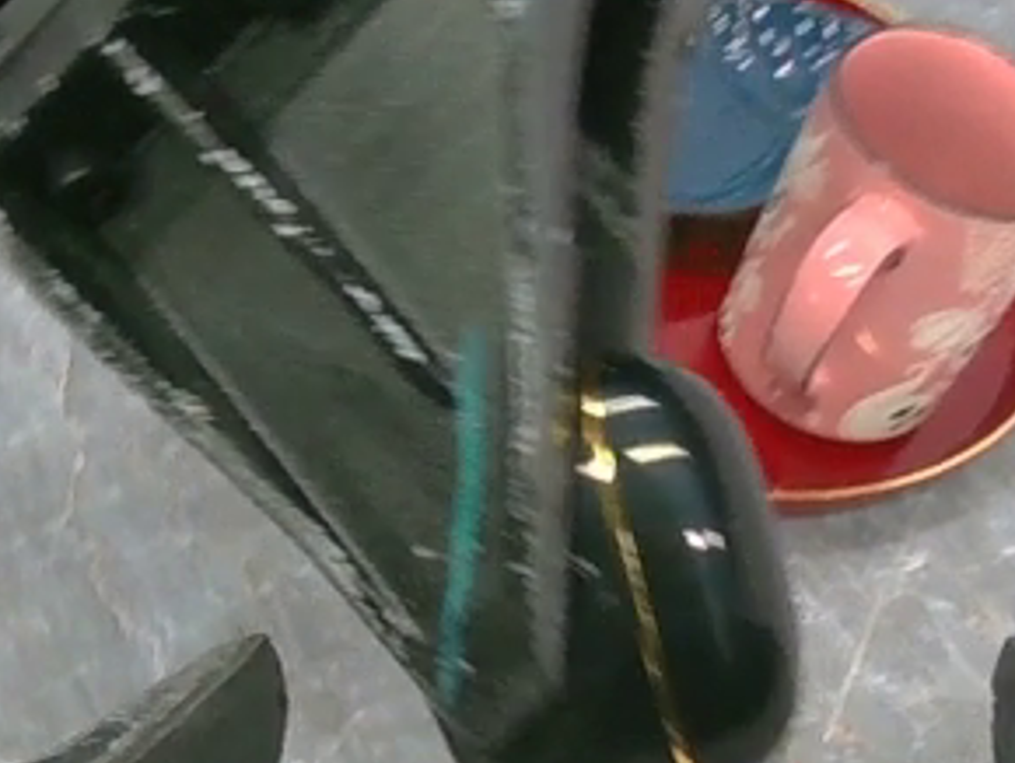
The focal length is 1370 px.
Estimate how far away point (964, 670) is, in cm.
45.0
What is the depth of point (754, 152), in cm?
52.8
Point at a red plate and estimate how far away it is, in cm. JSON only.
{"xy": [813, 470], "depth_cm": 47.2}
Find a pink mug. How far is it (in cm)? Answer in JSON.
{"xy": [936, 166], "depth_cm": 39.8}
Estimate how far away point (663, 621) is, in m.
0.148
